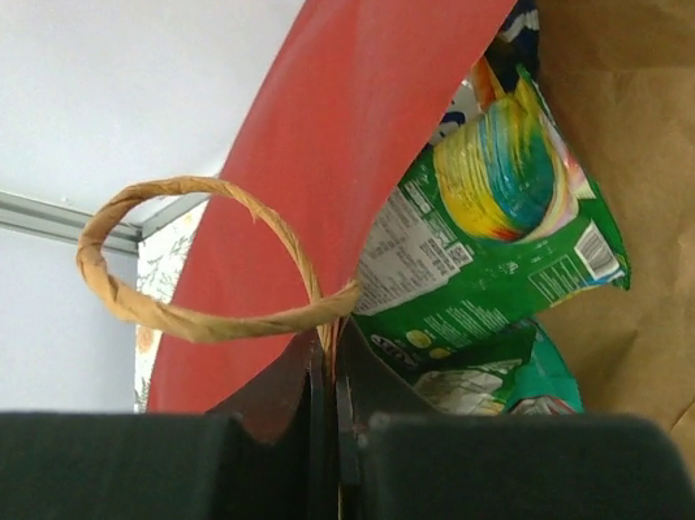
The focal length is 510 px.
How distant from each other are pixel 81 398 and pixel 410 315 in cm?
47.3

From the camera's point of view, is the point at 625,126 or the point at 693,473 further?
the point at 625,126

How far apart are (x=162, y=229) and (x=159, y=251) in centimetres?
2.7

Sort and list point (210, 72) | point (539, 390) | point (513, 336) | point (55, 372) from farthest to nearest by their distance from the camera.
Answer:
point (55, 372)
point (210, 72)
point (513, 336)
point (539, 390)

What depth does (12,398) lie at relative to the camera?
1.686 ft

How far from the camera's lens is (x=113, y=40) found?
0.374 meters

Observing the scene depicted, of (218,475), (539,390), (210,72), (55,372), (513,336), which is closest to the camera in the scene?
(218,475)

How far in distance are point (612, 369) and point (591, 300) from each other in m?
0.037

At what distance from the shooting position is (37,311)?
559mm

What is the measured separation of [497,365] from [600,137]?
149mm

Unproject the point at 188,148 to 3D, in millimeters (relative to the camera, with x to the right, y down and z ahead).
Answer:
(-165, -115, 519)

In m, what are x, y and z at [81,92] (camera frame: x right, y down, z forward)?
(-0.225, -0.141, 0.420)

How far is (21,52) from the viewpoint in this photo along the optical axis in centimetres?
37.2

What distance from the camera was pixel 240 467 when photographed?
1.58 inches

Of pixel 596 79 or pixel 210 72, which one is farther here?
pixel 210 72

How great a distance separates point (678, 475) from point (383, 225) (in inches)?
8.44

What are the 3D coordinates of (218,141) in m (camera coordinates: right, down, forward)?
(-0.132, -0.122, 0.514)

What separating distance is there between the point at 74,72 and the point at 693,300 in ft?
1.473

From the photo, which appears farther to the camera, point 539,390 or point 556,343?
point 556,343

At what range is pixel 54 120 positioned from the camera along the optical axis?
44.7cm

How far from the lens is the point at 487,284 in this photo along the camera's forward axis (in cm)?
24.0

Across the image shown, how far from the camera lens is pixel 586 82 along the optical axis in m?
0.304

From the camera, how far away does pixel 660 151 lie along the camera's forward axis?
0.271 m
